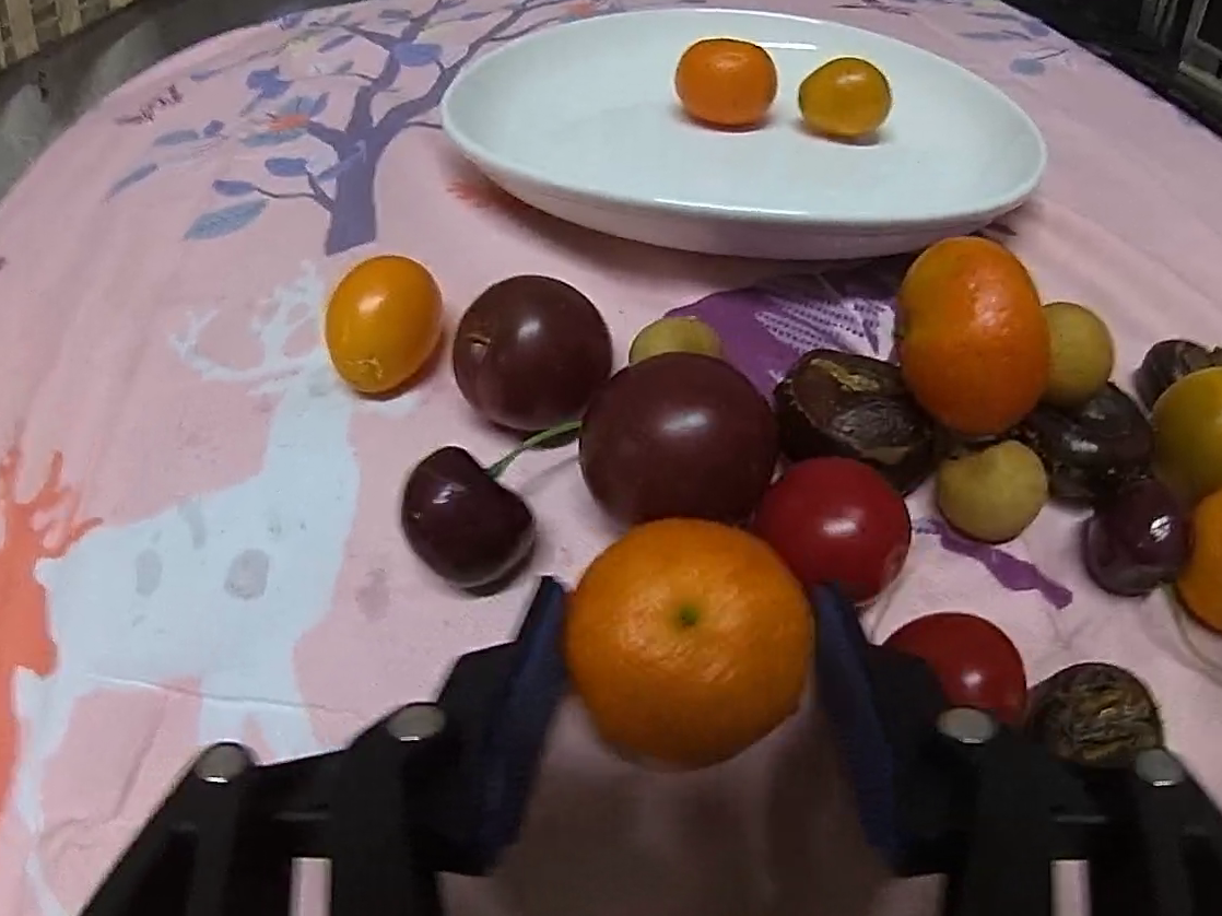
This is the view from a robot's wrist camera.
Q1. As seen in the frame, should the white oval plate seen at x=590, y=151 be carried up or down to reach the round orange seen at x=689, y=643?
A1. down

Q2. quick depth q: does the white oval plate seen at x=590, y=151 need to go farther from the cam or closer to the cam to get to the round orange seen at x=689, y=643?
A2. closer

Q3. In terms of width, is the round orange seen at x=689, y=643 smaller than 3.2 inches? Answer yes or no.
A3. yes

